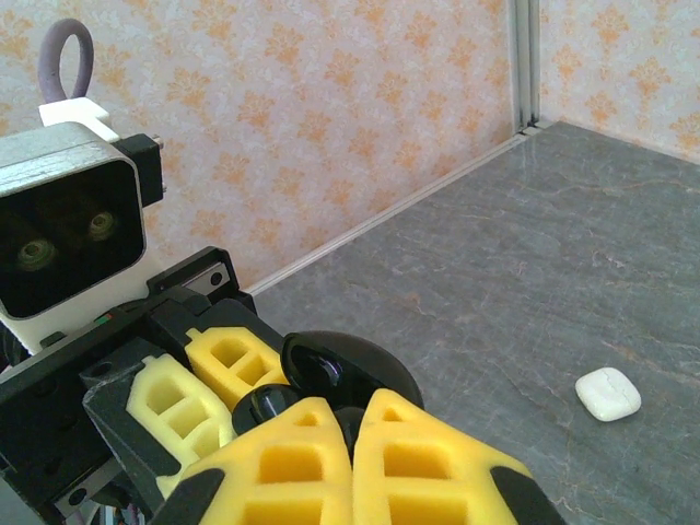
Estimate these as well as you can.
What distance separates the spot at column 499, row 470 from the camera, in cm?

~6.2 cm.

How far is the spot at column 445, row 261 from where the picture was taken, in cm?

~58.9 cm.

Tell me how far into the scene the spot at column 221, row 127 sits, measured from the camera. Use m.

~0.601 m.

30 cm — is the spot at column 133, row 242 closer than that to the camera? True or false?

True.

